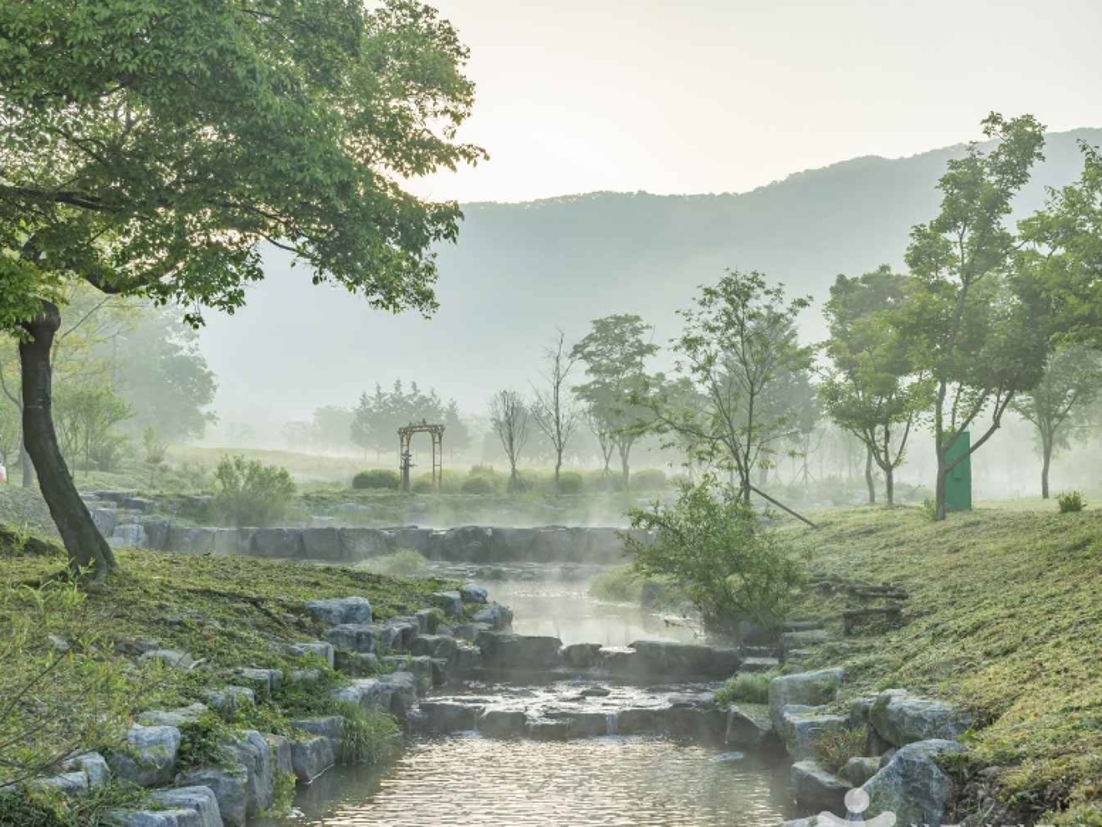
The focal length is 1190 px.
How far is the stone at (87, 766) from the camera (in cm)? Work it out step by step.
Edge pixels: (64, 768), (110, 768)
Actual span ≈ 26.8 cm
Span in pixels = 110 - 64 = 46 px
Depth = focal length · actual span / span in pixels = 1190 · 26.8 / 46 = 693.3 cm
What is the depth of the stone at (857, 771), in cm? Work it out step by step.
Edge pixels: (850, 785), (883, 757)
Actual span ≈ 30.2 cm
Span in pixels = √((883 - 850)² + (785 - 757)²) = 43 px
Depth = focal length · actual span / span in pixels = 1190 · 30.2 / 43 = 835.8 cm
